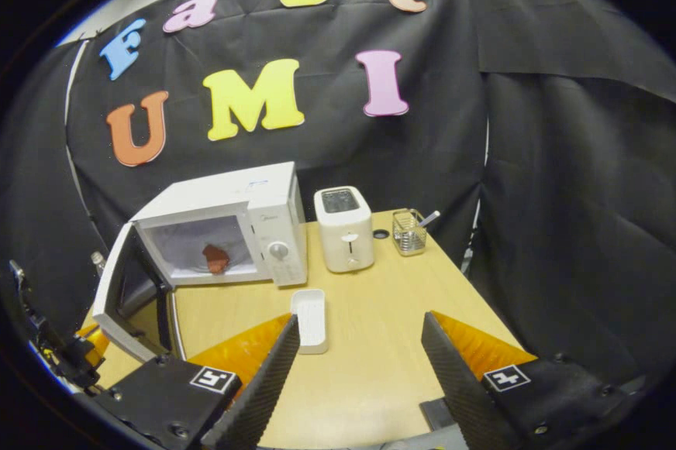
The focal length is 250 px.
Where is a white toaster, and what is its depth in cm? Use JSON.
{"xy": [343, 211], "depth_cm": 58.6}
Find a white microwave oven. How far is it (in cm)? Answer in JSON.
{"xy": [219, 232], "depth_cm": 63.3}
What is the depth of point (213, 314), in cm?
48.1
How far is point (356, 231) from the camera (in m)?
0.56
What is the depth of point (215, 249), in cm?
62.7
